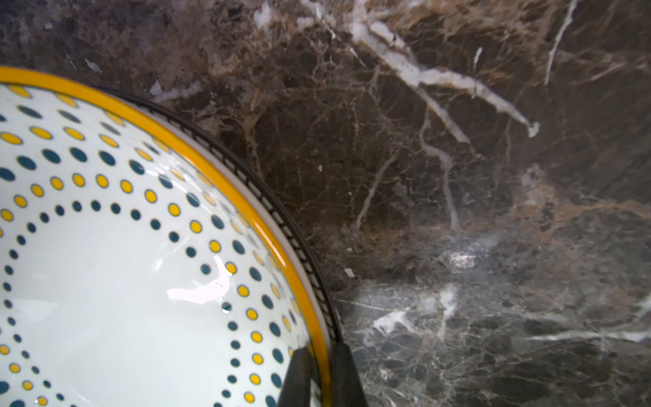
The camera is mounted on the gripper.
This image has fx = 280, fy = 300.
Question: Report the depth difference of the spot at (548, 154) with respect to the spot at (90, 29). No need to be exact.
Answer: -1 in

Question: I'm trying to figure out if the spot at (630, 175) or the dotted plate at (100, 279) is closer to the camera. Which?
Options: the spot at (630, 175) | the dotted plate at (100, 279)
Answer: the spot at (630, 175)

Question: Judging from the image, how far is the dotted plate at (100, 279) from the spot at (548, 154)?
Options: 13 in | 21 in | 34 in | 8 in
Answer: 8 in

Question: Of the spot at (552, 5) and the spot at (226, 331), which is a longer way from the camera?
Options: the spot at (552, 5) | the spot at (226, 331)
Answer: the spot at (226, 331)

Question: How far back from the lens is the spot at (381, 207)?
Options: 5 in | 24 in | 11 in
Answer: 5 in

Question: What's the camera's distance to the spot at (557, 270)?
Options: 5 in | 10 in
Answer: 5 in

